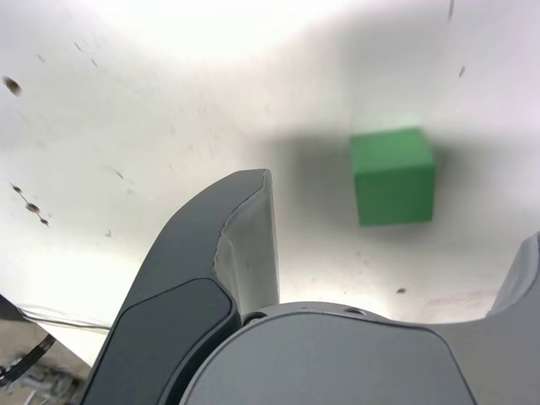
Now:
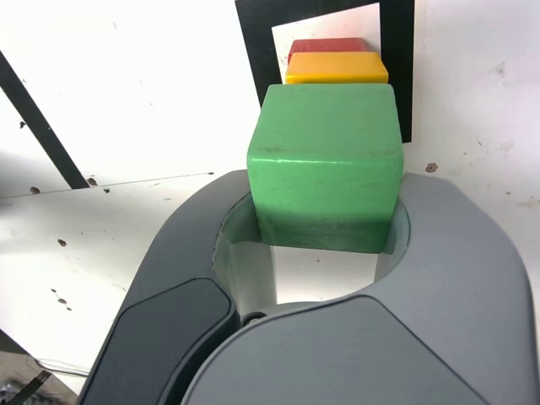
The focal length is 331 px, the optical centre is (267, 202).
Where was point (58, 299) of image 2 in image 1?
[28, 206]
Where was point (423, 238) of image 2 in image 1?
moved
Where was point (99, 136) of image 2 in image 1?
out of view
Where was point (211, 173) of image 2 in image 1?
out of view
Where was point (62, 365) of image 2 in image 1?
[50, 314]
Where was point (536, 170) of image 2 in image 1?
out of view
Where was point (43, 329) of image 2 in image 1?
[16, 259]
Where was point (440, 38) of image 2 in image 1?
out of view
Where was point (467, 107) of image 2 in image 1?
out of view
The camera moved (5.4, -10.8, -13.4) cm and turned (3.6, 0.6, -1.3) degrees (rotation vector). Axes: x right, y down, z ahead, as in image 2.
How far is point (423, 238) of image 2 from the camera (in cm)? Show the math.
Same point in image 1: it moved, so can't triangulate
Depth by eye ~ 7.5 cm
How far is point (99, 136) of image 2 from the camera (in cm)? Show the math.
Same point in image 1: out of view, so can't triangulate
Depth by eye ~ 25.8 cm
